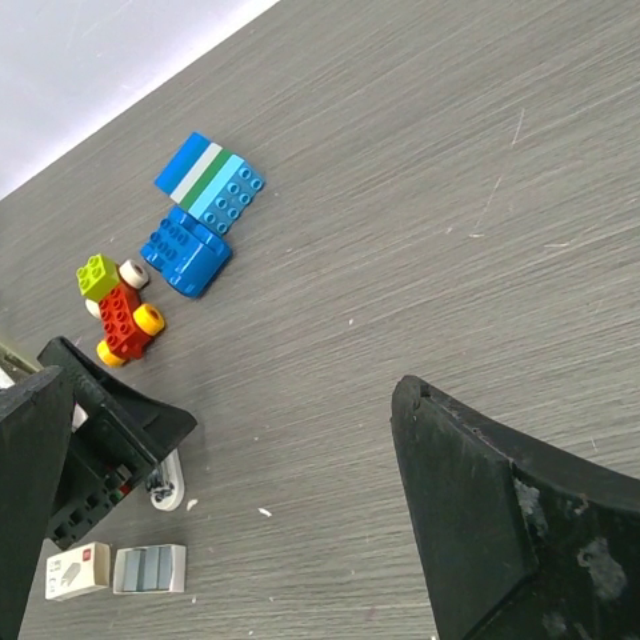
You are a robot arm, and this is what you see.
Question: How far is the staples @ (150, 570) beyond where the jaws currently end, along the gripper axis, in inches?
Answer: 1.5 in

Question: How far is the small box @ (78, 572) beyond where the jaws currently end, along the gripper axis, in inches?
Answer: 1.8 in

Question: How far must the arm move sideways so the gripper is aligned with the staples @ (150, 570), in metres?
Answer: left: 0.059 m

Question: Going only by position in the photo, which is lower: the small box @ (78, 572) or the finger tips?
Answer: the small box @ (78, 572)

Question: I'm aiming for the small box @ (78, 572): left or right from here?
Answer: left

